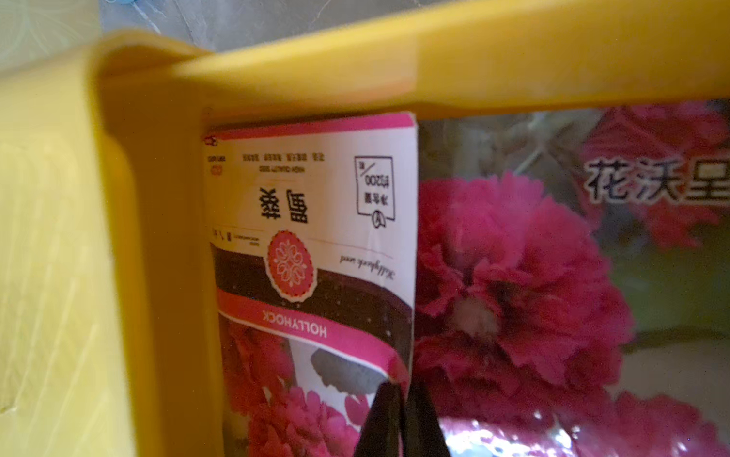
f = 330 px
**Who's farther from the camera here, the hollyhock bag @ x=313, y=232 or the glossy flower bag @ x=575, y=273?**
The hollyhock bag

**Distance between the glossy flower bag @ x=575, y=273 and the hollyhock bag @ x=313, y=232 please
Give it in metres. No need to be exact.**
0.07 m

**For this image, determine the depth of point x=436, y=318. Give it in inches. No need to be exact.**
4 in

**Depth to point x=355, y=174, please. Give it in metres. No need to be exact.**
0.09 m

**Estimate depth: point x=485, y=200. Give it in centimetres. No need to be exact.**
9 cm

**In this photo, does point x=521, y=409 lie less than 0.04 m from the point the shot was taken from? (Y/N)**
N

